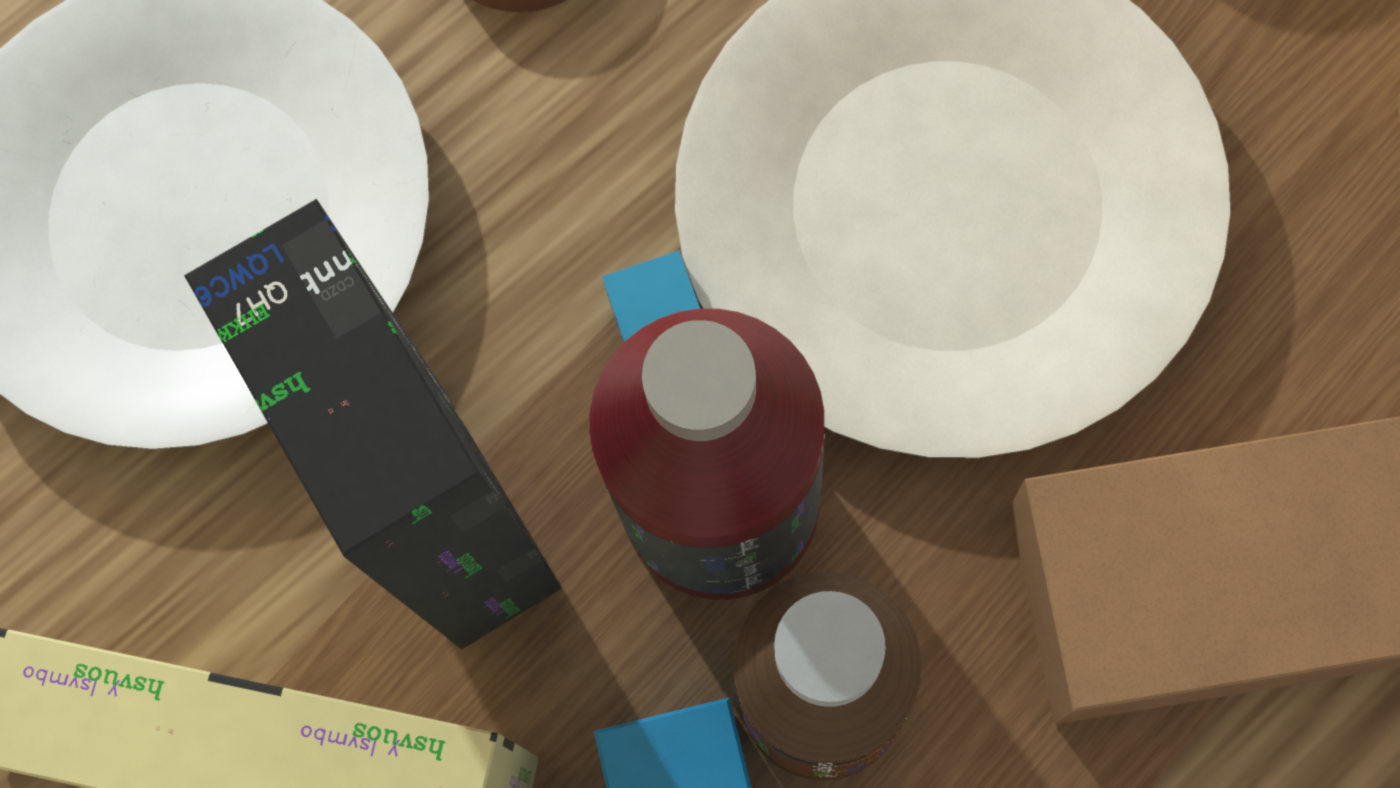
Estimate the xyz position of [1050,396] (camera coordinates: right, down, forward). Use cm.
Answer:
(12.0, 0.1, 67.2)

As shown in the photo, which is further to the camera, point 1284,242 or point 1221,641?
point 1284,242

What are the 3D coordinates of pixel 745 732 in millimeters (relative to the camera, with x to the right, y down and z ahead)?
(15, 114, 662)

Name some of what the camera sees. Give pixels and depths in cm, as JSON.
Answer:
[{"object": "box", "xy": [370, 428], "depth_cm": 50.3}]

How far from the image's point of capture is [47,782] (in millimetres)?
670

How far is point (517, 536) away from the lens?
577 mm

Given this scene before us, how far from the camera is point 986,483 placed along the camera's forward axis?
68.0cm

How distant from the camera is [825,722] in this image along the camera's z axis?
0.552m

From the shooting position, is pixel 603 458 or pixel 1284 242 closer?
pixel 603 458

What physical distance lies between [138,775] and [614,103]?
296 millimetres

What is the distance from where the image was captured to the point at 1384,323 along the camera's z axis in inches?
27.09

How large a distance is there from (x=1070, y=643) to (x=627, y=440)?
16.5 centimetres

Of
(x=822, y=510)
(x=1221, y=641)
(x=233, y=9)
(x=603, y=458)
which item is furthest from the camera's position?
(x=233, y=9)

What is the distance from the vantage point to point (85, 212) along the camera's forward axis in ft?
2.357

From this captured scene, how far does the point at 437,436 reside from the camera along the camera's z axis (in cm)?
50.2

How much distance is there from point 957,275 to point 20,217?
0.339 m

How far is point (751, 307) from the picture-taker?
68.5 centimetres

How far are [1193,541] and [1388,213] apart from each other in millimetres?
159
